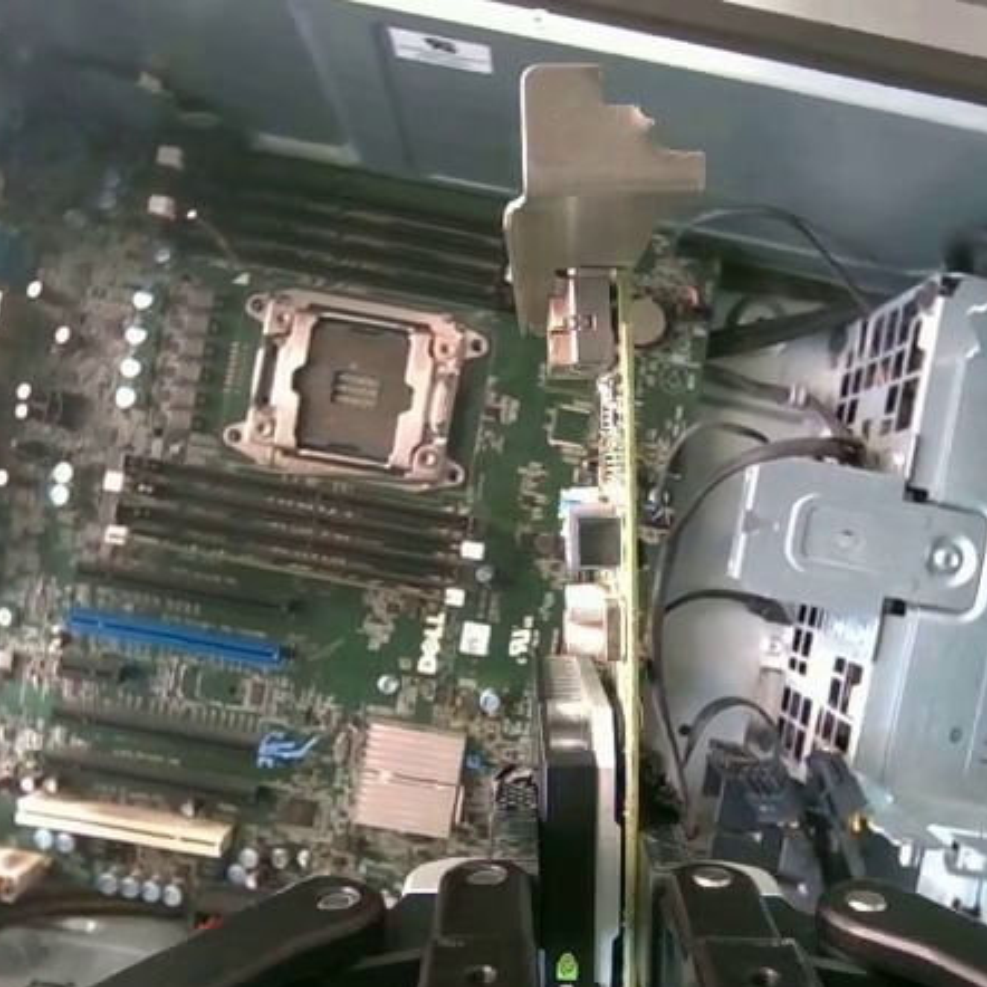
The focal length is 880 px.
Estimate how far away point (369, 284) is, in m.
0.37
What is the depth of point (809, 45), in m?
0.23
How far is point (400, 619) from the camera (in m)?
0.38
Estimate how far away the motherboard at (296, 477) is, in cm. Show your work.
Actual span ≈ 31.2 cm
Edge pixels: (215, 900), (355, 172)
Apparent span = √((355 − 215)² + (900 − 172)²) = 741 px
Depth = focal length × actual span ÷ apparent span = 880 × 31.2 ÷ 741 = 37.1 cm
